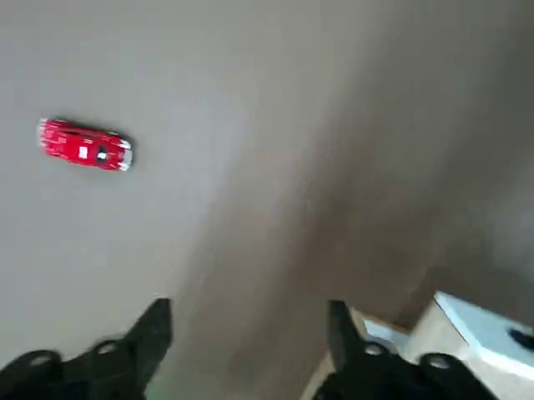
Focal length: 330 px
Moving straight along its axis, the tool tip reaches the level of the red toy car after 23 cm.
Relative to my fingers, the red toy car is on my left.
